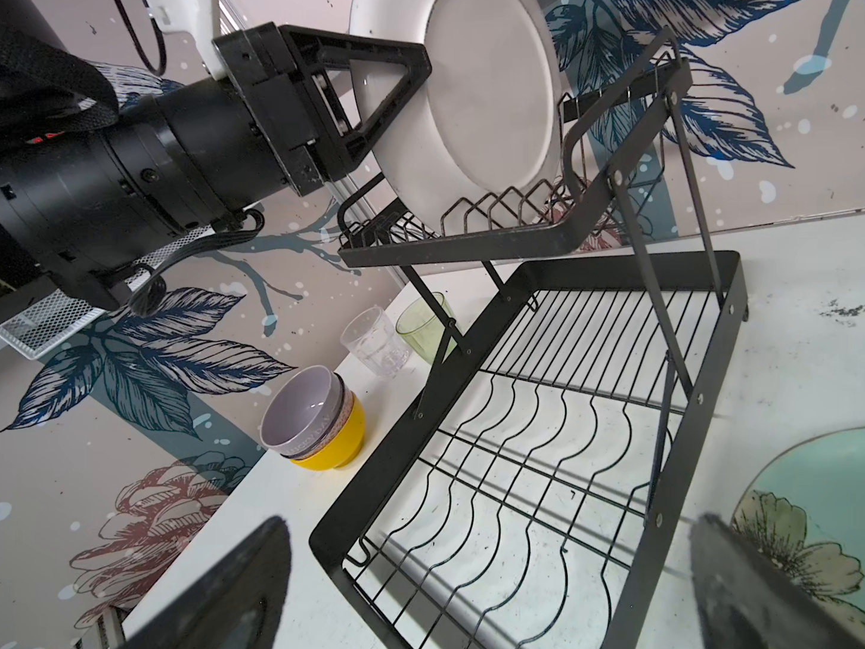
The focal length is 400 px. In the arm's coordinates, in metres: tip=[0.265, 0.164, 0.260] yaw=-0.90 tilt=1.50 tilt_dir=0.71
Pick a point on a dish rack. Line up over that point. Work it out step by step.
Dish rack: pixel (491, 540)
Where the gripper would land: below the image
Offset right in the image ≈ -0.118 m
Offset up in the image ≈ 0.149 m
Image right, in the arm's axes = (cos(yaw), sin(yaw)) = (cos(-0.90), sin(-0.90)) = (0.622, -0.783)
Image up, in the arm's axes = (-sin(yaw), cos(yaw)) = (0.783, 0.622)
Move = offset right * image right + offset up * image up = -0.118 * (0.622, -0.783) + 0.149 * (0.783, 0.622) = (0.043, 0.185) m
New position = tip + move = (0.265, 0.164) + (0.043, 0.185) = (0.308, 0.349) m
Length of the move = sqrt(0.043^2 + 0.185^2) = 0.190 m
Lined up already (within 0.02 m)? 0.190 >= 0.02, so no
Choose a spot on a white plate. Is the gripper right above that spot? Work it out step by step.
White plate: pixel (471, 140)
Where the gripper would land: below the image
Offset right in the image ≈ 0.008 m
Offset up in the image ≈ 0.236 m
Image right, in the arm's axes = (cos(yaw), sin(yaw)) = (cos(-0.90), sin(-0.90)) = (0.622, -0.783)
Image up, in the arm's axes = (-sin(yaw), cos(yaw)) = (0.783, 0.622)
Move = offset right * image right + offset up * image up = 0.008 * (0.622, -0.783) + 0.236 * (0.783, 0.622) = (0.190, 0.141) m
New position = tip + move = (0.265, 0.164) + (0.190, 0.141) = (0.455, 0.305) m
Length of the move = sqrt(0.190^2 + 0.141^2) = 0.237 m
Lined up (within 0.02 m)? 0.237 >= 0.02, so no
